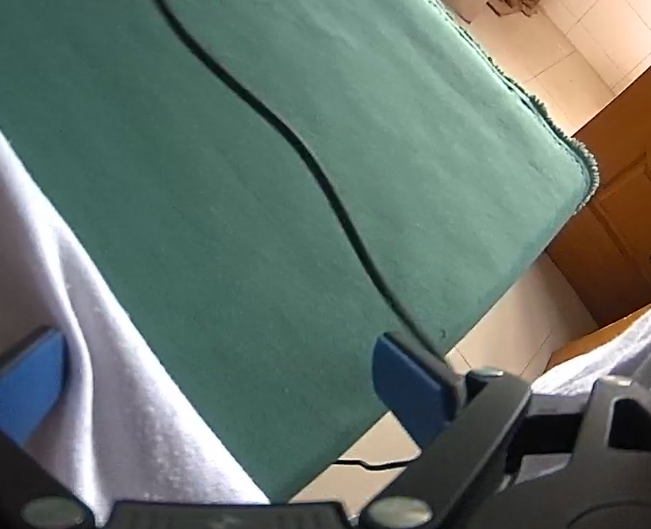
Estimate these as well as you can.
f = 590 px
Q1. Report the point-to-point distance between the spot at pixel (254, 182) and the spot at pixel (77, 3). Use metres. Digits only.
A1. 0.106

Q2. Can you tell how far the spot at pixel (77, 3) is from the camera in metres? Digits only.
A2. 0.208

Q3. Tell me how far into the scene the spot at pixel (472, 173) sits, measured from the camera. Use metres. Digits only.
A3. 0.274

Q4. is the spot at pixel (167, 489) closer than 0.28 m to the camera
A4. Yes.

Q5. what depth is the spot at pixel (249, 183) at
Use metres. Digits only.
A5. 0.211

Q6. Check if the spot at pixel (254, 182) is closer to camera than the spot at pixel (614, 178).
A6. Yes.

